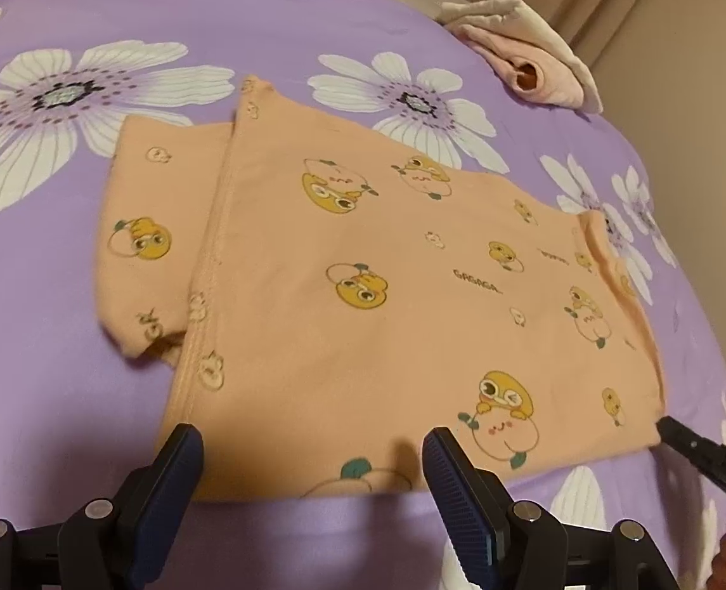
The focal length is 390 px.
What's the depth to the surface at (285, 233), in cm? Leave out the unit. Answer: 16.9
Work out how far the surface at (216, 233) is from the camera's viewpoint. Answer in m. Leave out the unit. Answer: 0.151
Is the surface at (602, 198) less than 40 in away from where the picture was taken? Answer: Yes
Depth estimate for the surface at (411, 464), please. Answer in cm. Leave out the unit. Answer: 12.7
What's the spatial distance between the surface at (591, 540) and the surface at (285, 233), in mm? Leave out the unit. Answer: 159
